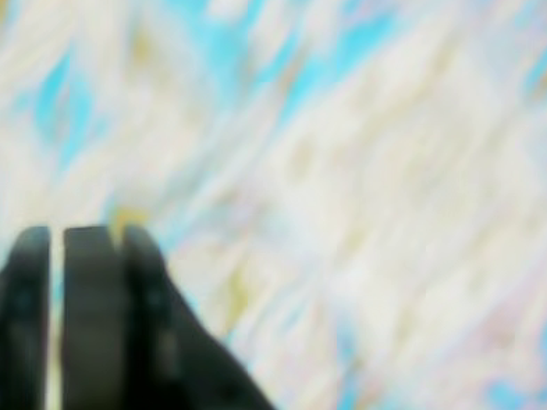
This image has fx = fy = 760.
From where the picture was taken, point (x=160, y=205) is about 8.7 inches away.
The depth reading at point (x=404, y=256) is 10.3 inches.
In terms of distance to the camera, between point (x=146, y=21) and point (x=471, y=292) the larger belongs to point (x=471, y=292).
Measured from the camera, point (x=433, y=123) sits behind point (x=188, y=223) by 1.9 inches.
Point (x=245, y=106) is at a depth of 9.5 inches.
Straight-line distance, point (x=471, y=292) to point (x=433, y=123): 2.3 inches.
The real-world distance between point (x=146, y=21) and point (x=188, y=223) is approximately 2.3 inches.
